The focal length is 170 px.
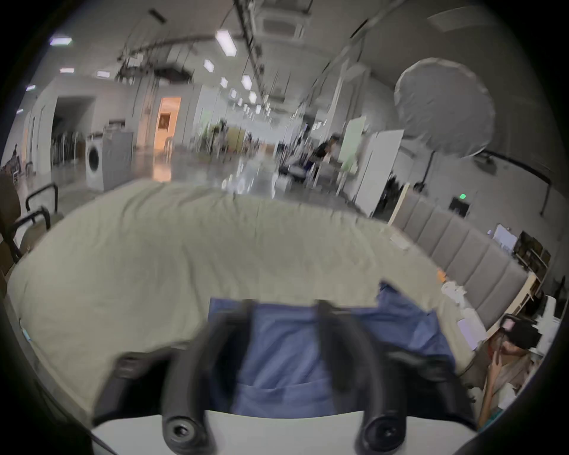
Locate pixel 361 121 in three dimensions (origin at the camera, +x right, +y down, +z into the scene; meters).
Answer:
(1.916, -2.665, 3.403)

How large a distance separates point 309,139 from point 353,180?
148.4cm

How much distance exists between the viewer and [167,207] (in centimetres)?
57.2

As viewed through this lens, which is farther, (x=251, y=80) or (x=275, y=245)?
(x=251, y=80)

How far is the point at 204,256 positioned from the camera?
0.419 m

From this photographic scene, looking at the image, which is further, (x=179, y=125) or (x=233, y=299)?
(x=179, y=125)

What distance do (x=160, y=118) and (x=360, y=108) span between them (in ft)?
25.605

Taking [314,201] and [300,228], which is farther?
[314,201]

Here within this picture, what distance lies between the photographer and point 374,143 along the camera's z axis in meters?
3.079

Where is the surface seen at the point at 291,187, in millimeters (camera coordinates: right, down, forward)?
(148, -877, 3547)

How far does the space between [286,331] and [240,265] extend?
0.221 meters

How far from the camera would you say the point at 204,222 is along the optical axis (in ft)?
1.869

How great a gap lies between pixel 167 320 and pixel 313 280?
37.9 centimetres

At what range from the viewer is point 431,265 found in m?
0.784

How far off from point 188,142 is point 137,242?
702.6cm

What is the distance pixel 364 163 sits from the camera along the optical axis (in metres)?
3.427

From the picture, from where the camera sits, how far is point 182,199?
0.676 metres

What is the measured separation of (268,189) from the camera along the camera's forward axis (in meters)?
2.951

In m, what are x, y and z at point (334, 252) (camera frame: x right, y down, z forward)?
(0.194, 0.095, 0.638)

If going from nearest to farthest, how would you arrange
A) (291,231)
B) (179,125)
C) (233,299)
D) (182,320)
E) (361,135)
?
(182,320)
(233,299)
(291,231)
(361,135)
(179,125)

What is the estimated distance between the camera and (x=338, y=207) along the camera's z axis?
3168 millimetres

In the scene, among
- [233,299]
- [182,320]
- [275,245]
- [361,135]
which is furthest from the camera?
[361,135]

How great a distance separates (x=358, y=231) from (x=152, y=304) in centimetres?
98.2
